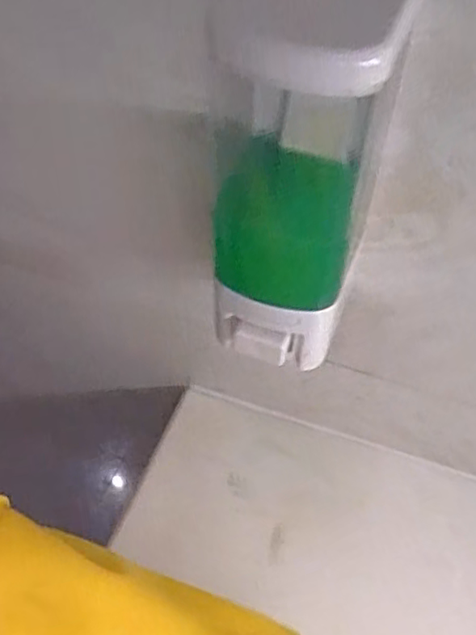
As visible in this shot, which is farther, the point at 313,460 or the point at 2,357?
the point at 2,357

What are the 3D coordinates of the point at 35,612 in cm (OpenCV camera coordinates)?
(-9.8, 14.3, 31.1)

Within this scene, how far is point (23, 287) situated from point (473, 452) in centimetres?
39.8

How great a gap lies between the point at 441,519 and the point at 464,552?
0.03 meters

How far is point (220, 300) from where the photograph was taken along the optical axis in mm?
341

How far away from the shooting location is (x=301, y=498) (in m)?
0.50

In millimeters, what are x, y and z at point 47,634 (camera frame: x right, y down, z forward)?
(-92, 154, 310)

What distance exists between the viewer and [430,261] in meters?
0.37

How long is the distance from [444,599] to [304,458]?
0.480 ft

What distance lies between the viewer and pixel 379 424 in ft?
1.73

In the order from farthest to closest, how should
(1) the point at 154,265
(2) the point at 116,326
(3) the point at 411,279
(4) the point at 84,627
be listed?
(2) the point at 116,326 → (1) the point at 154,265 → (3) the point at 411,279 → (4) the point at 84,627

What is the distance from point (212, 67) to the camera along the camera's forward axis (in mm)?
324

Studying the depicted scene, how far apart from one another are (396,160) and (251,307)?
10.3 cm

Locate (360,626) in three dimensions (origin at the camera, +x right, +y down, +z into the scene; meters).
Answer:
(0.086, 0.217, 0.439)

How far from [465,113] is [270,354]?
0.496ft

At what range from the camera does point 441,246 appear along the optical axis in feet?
1.19

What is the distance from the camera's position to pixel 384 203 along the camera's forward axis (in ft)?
1.15

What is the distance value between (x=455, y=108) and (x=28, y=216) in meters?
0.32

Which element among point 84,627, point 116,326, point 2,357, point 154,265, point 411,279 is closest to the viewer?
point 84,627

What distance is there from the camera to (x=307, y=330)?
1.105ft

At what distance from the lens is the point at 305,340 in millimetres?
342

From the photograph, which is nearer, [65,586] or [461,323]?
[65,586]
